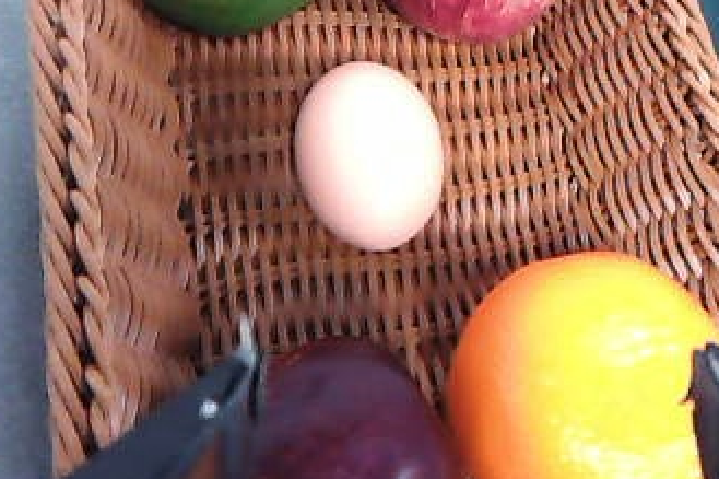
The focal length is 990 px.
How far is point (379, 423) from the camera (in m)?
0.229
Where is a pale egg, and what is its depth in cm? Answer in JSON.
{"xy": [368, 156], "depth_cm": 28.2}
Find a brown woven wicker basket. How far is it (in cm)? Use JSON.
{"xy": [112, 165], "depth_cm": 25.6}
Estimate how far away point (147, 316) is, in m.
0.252
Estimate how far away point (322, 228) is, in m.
0.309
